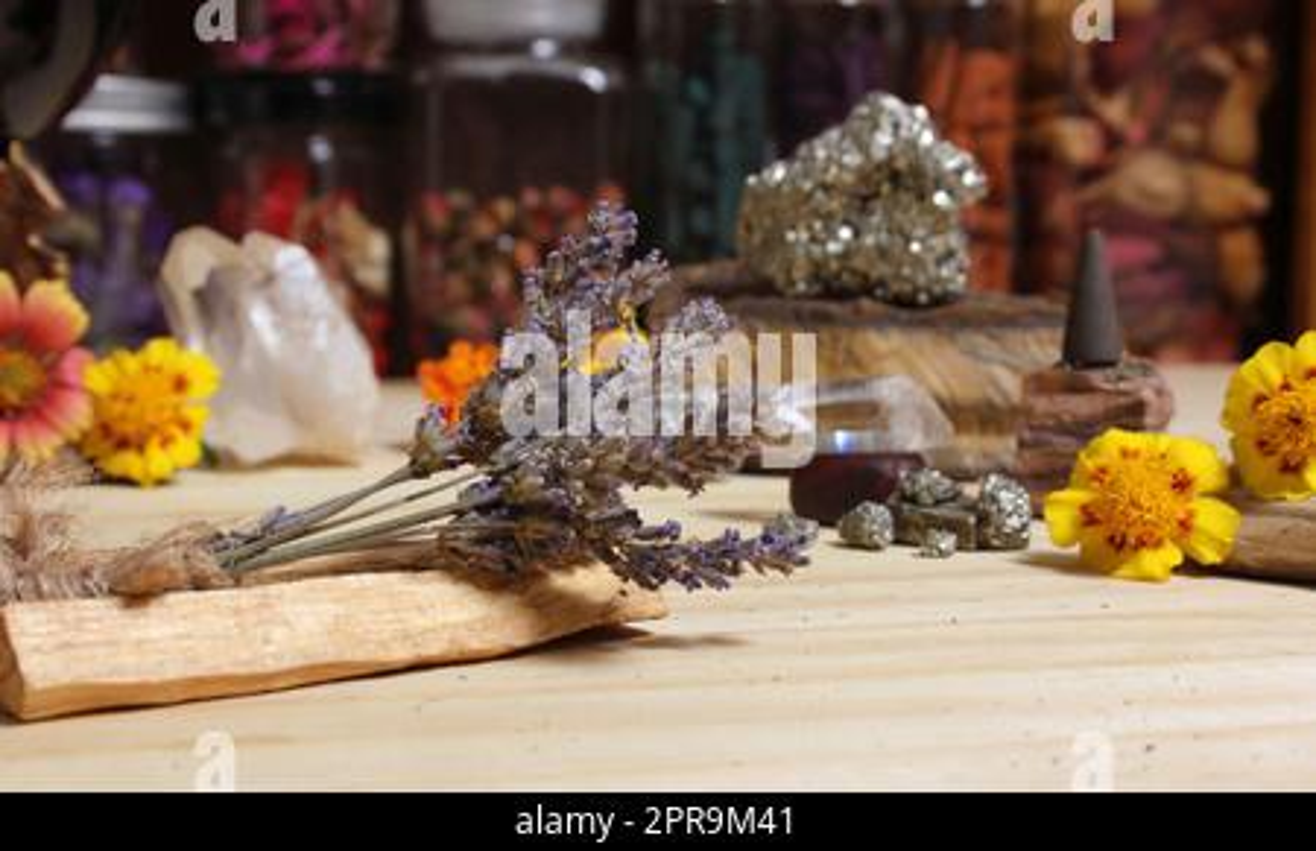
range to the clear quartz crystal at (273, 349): 31 inches
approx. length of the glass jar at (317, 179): 4 inches
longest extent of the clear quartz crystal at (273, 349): 3 inches
